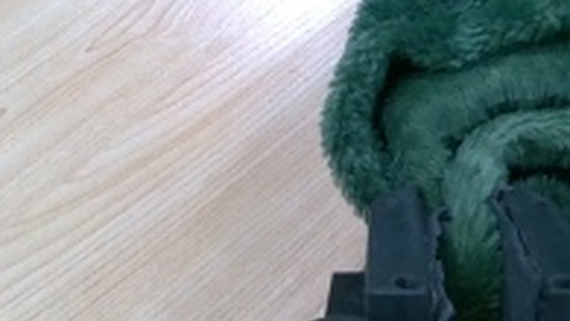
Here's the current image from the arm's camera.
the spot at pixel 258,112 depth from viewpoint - 23.0 centimeters
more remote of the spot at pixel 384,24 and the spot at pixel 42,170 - the spot at pixel 42,170
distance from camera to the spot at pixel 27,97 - 26.4 centimeters
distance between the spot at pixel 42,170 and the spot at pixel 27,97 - 3.9 centimeters
